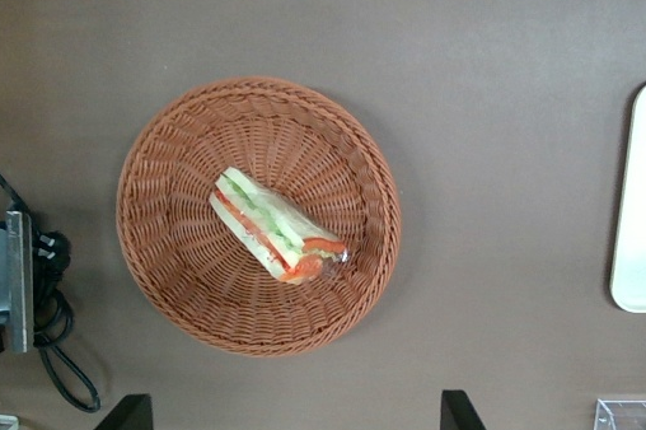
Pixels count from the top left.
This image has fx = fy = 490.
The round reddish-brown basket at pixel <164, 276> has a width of 12 inches.
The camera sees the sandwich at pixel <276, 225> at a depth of 19 inches.
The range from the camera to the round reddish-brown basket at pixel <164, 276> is 21 inches.
